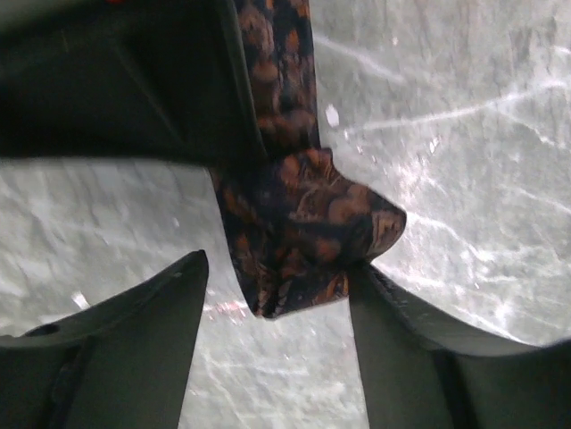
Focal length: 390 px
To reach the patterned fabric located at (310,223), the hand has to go right.
